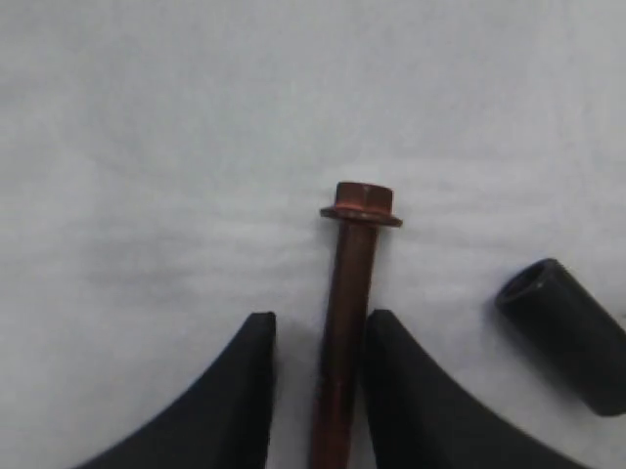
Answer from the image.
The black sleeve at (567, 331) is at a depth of 10.0 cm.
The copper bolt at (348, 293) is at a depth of 10.8 cm.
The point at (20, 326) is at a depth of 12.8 cm.
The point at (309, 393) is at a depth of 11.9 cm.
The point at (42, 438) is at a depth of 12.5 cm.
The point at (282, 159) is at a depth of 12.4 cm.
